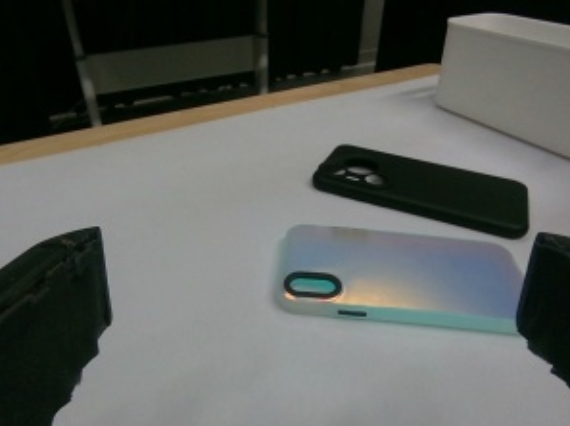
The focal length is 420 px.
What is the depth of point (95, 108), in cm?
160.3
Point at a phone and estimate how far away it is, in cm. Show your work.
Position in the image: (467, 198)
Edges: (323, 162), (525, 213)
Span in pixels = √((525 − 323)² + (213 − 162)²) = 208 px
Real span ≈ 16.0 cm
Depth = focal length × real span / span in pixels = 420 × 16.0 / 208 = 32.3 cm
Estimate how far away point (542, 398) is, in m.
0.196
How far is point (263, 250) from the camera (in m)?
0.280
